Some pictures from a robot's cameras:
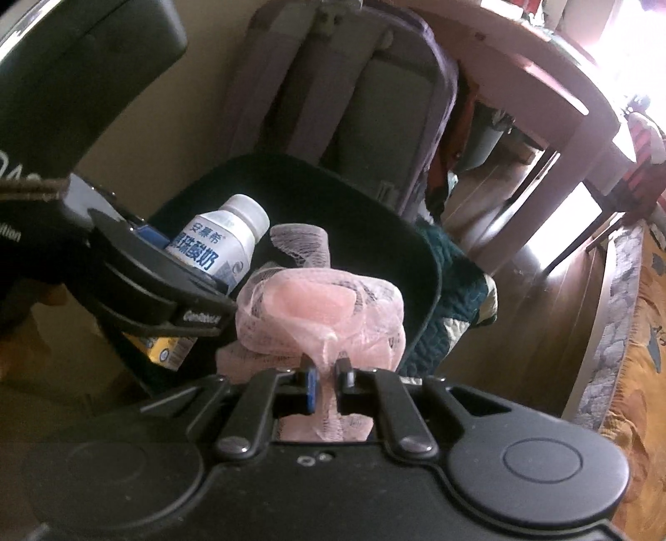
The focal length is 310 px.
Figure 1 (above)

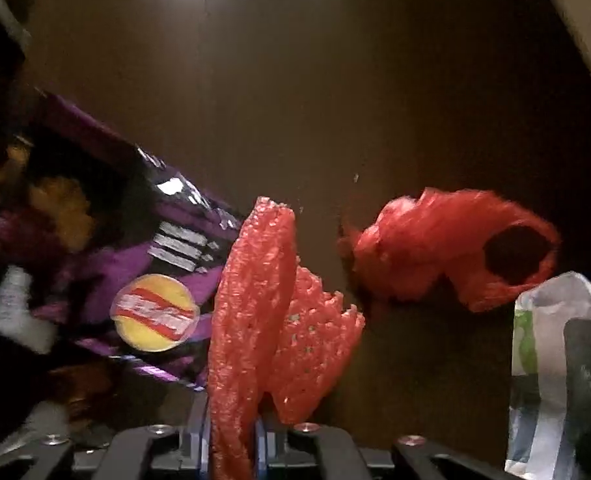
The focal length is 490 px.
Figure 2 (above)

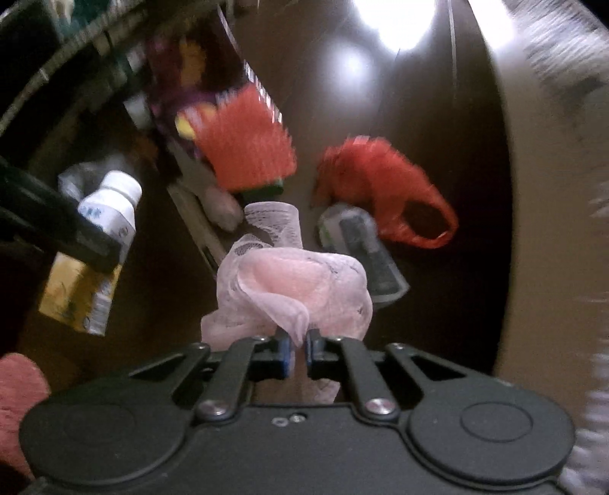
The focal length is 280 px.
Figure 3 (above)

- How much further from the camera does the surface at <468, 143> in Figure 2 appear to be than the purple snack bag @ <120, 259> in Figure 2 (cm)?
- 14.0 cm
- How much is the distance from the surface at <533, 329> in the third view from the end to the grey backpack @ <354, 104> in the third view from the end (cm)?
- 106.5 cm
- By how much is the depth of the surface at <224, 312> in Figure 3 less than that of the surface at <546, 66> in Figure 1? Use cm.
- 14.8 cm
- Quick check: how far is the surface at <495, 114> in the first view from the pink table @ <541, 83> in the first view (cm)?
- 40.8 cm
